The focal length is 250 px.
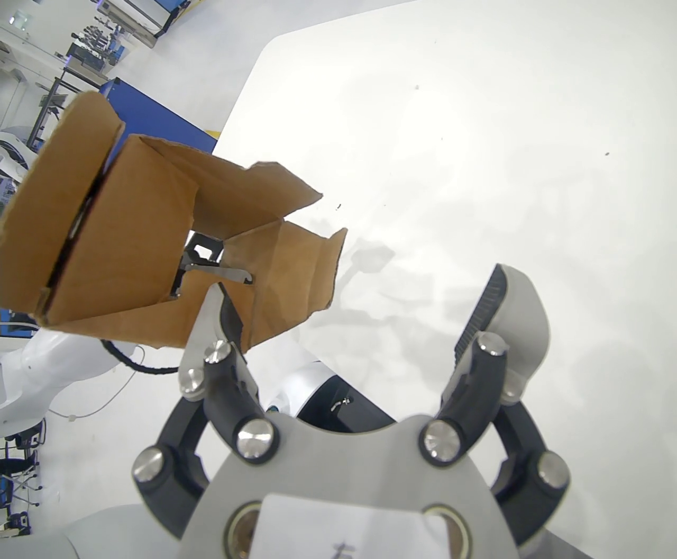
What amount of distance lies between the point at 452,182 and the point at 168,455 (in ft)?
1.106

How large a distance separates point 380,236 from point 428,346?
0.484 ft

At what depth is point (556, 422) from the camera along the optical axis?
20.8cm

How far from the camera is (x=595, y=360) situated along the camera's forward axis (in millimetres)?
206

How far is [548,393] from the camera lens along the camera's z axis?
0.710 ft

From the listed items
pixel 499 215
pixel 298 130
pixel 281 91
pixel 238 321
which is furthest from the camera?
pixel 281 91

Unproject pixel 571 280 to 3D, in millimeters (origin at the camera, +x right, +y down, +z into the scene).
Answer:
(203, 13, 228)

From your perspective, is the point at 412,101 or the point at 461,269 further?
the point at 412,101

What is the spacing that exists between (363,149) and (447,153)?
12.8cm

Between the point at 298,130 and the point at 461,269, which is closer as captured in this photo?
the point at 461,269

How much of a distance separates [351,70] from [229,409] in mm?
553

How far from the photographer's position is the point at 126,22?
12.976ft

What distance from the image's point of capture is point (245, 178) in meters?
0.122

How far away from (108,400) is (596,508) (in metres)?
3.276

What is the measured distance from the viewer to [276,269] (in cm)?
14.5

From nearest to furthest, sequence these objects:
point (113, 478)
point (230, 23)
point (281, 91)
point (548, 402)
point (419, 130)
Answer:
point (548, 402)
point (419, 130)
point (281, 91)
point (113, 478)
point (230, 23)

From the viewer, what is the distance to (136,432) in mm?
1800

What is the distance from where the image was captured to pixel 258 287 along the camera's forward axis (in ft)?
0.492

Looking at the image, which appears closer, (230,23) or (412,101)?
(412,101)

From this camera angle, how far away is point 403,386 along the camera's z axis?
10.97 inches

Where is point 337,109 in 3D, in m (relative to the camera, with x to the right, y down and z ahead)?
(-0.017, -0.276, 0.445)

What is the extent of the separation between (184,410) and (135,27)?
22.988ft

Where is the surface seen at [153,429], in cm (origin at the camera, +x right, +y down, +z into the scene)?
(-139.0, 116.2, 169.2)
